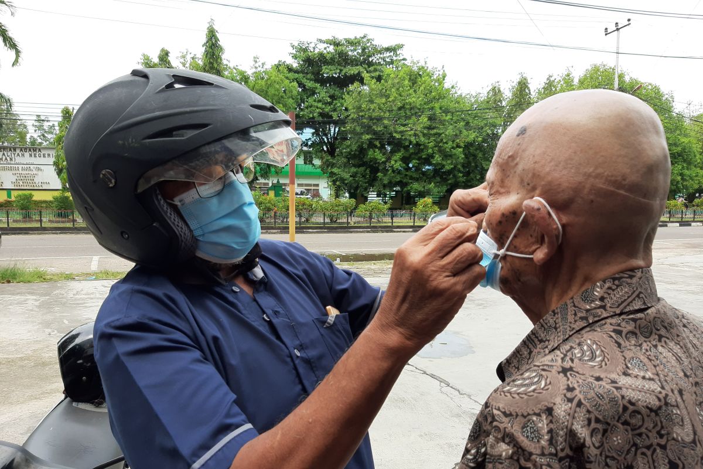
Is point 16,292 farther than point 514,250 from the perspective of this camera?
Yes

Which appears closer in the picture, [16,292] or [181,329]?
[181,329]

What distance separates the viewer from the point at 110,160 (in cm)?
126

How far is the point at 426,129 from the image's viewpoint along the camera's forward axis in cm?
2398

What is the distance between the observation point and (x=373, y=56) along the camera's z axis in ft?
90.9

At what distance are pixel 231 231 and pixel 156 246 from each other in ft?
0.67

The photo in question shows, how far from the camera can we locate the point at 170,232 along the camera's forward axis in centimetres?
127

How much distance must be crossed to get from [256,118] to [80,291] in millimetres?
6873

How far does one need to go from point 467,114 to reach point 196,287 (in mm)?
25804

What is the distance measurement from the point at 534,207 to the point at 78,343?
5.85 feet

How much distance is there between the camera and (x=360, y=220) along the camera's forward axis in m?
21.1

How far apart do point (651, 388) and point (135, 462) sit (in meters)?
1.00

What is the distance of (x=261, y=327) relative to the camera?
1.28 meters

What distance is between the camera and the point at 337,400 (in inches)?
37.6

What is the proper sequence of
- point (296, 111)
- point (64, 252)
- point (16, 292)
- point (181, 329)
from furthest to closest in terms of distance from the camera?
1. point (296, 111)
2. point (64, 252)
3. point (16, 292)
4. point (181, 329)

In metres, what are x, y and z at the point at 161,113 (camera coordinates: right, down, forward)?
(-0.50, -0.32, 1.24)

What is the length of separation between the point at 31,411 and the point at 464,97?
26621 mm

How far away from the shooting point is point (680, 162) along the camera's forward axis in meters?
31.7

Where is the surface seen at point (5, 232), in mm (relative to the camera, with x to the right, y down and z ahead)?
(-12018, -71, 16422)

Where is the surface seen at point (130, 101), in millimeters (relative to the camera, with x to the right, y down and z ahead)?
(-596, -359, 1277)

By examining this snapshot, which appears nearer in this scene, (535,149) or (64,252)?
(535,149)

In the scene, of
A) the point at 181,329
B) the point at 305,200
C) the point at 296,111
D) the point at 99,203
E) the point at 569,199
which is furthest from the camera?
the point at 296,111

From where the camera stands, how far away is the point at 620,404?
0.75 meters
